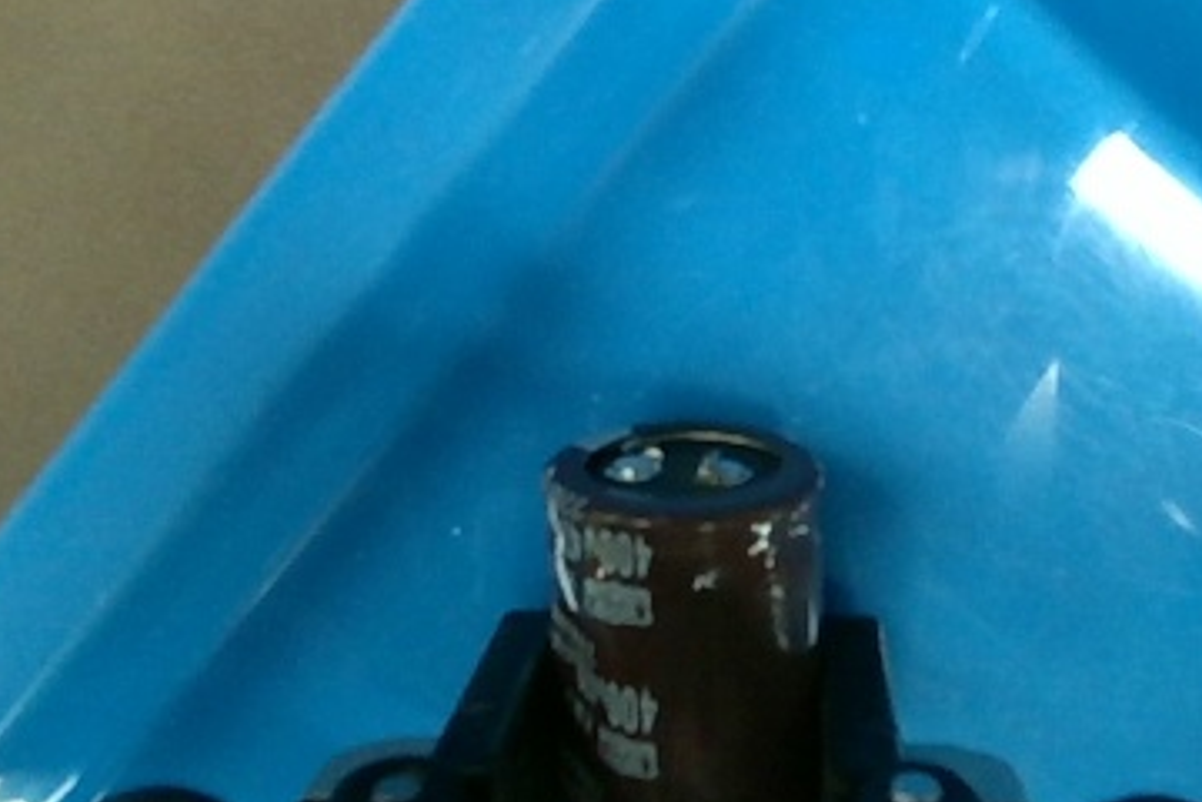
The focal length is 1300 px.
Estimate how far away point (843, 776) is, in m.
0.124
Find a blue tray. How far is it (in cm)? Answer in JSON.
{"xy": [926, 81], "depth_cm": 14.7}
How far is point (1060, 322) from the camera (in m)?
0.153
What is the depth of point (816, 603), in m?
0.141
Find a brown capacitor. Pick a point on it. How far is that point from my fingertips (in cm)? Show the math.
Where the fingertips would meet: at (687, 734), depth ≈ 16.4 cm
Brown capacitor: at (686, 563), depth ≈ 12.9 cm
Forward = object depth - fingertip depth = 12.9 - 16.4 = -3.5 cm
Right of the fingertips ≈ 0.2 cm
Down from the fingertips ≈ -3.1 cm
Distance = sqrt(forward^2 + right^2 + down^2) = sqrt((-3.5)^2 + 0.2^2 + (-3.1)^2) = 4.7 cm
